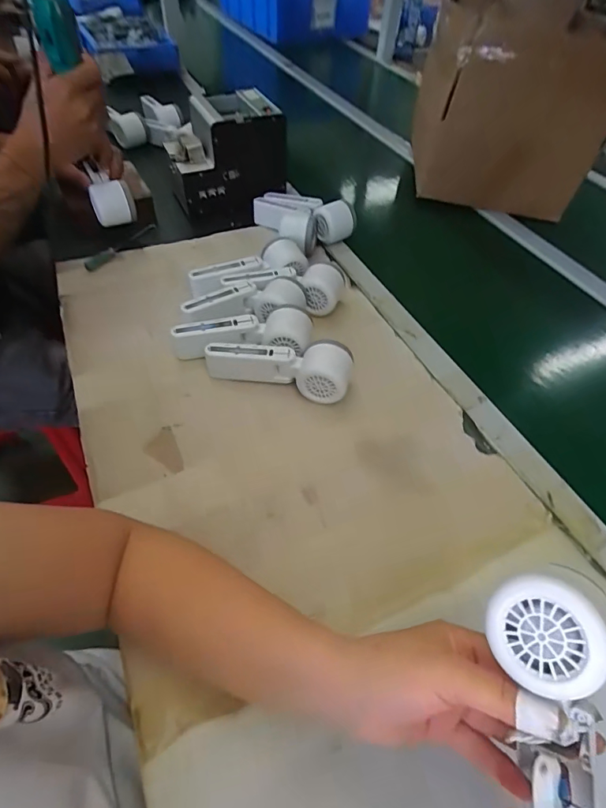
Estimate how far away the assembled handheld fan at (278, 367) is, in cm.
51.5
